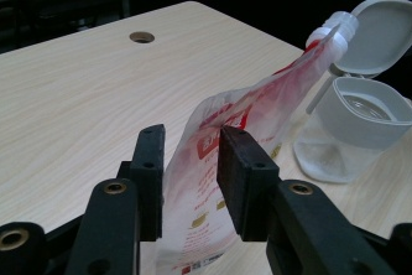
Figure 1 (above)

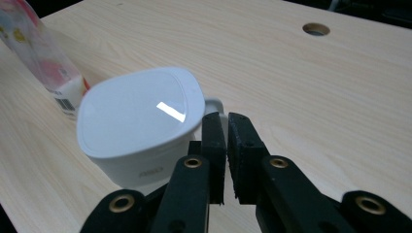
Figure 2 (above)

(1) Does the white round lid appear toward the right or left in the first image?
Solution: Right.
